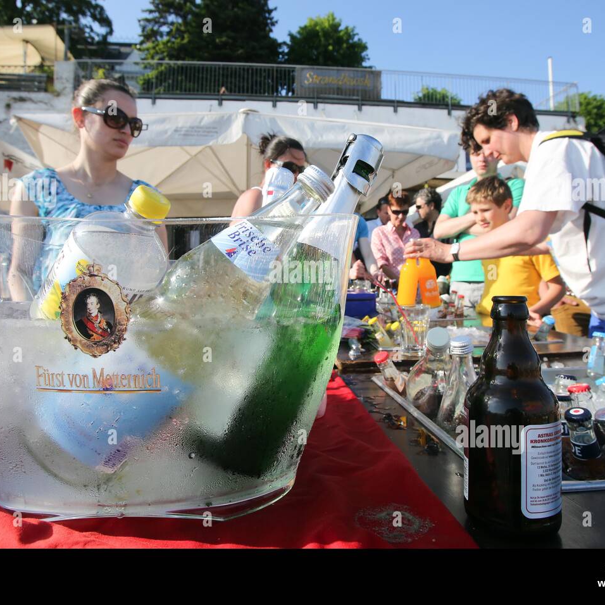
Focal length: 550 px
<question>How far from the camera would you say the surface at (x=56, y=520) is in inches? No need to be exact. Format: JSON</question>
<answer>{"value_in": 17}</answer>
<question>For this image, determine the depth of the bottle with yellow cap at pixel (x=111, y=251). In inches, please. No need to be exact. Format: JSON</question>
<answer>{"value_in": 17}</answer>
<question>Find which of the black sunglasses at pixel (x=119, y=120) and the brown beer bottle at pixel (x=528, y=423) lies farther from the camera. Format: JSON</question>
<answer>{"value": "black sunglasses"}</answer>
